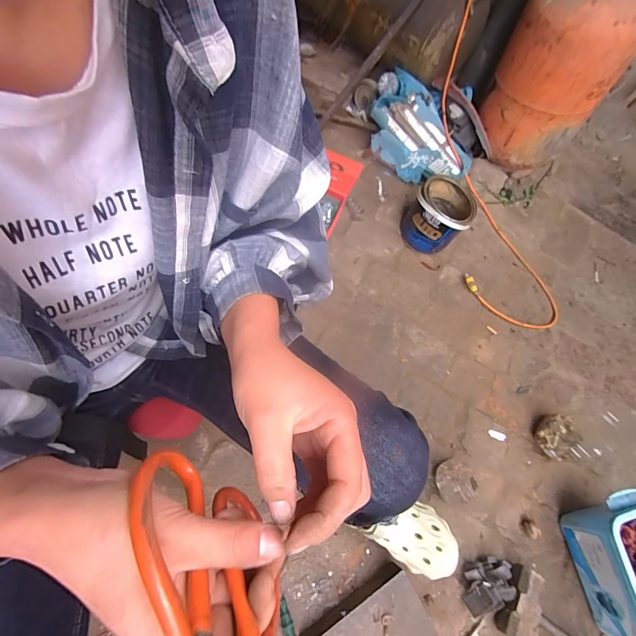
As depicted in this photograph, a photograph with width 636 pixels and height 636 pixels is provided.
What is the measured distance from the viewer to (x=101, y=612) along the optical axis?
0.502 feet

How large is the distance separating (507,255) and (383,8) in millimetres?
855

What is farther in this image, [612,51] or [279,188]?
[612,51]

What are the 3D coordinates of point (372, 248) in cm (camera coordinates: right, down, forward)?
(16.2, -20.7, 100.2)

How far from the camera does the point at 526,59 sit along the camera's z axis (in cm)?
93.8

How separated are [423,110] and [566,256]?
0.666m

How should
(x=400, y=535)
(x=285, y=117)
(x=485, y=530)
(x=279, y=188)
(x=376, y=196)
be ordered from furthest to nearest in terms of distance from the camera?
(x=376, y=196), (x=485, y=530), (x=400, y=535), (x=279, y=188), (x=285, y=117)

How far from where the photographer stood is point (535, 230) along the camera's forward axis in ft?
3.729

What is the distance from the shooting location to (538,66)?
926 mm

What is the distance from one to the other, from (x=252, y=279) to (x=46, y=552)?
0.207 m

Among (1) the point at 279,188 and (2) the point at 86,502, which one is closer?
(2) the point at 86,502

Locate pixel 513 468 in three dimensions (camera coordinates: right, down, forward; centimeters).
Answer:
(45.4, 35.1, 78.5)

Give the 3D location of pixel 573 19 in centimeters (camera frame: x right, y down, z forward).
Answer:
(62.9, -73.5, 83.2)

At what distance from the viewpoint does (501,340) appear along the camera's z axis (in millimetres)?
926

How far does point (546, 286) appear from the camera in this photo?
1019mm

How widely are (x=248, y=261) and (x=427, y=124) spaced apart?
1030mm

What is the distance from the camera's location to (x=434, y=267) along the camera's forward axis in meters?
0.998

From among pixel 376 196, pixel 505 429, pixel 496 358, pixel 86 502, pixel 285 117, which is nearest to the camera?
pixel 86 502

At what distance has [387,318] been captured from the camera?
2.963 ft

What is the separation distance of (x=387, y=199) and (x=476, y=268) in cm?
35.2

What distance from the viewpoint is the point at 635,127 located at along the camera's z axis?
127.8 centimetres

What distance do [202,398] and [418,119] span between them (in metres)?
1.066

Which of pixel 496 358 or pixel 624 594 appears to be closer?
pixel 624 594
